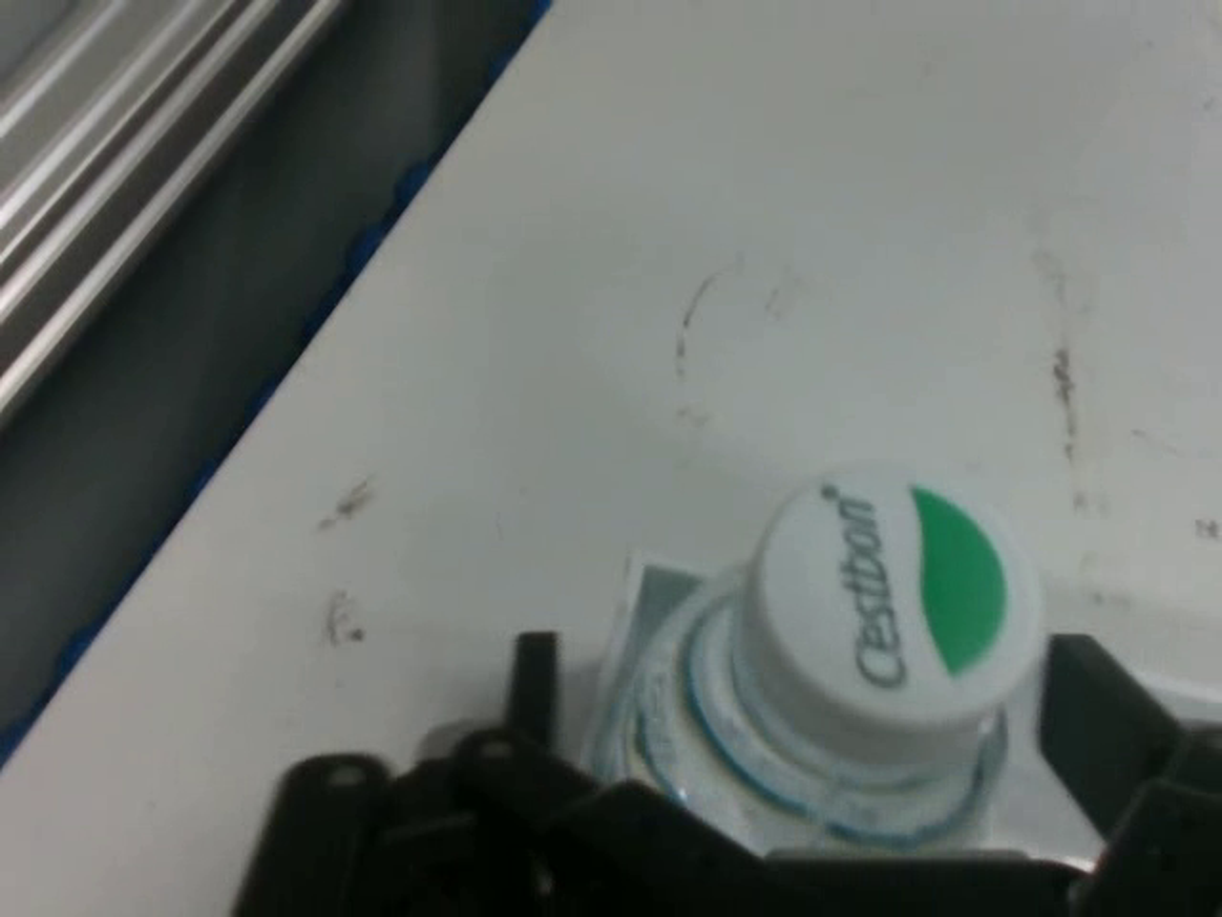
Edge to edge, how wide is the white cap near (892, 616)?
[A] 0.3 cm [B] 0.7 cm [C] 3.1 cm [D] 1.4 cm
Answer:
C
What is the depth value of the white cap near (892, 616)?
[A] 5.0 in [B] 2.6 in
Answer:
A
